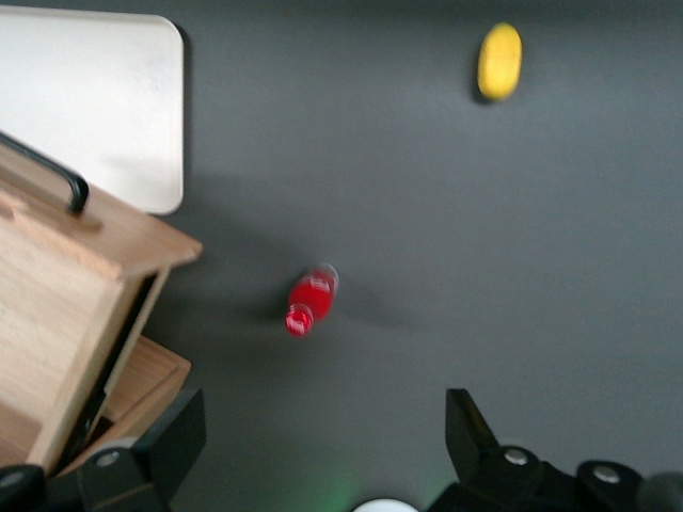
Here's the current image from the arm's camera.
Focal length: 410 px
Input: Let me know the depth of the spot at pixel (x=629, y=206). (in meters) A rough figure will do.
Output: 0.59 m
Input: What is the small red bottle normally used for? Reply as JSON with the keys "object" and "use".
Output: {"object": "small red bottle", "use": "holding a drink or other liquid"}
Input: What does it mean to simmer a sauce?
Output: Cook it gently just below boiling
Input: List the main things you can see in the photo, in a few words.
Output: Wooden box, white board, small bottle, yellow object, black gripper
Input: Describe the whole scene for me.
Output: The camera looks down on a plain grey surface with a red bottle near the middle and a rounded yellow object toward the top right. On the left are a light wooden box with a black handle and a white board or tray with rounded corners. Black gripper parts show along the bottom edge.
Input: please estimate depth for the point at pixel (x=52, y=309)
(in meters) A rough figure will do.
Output: 0.42 m
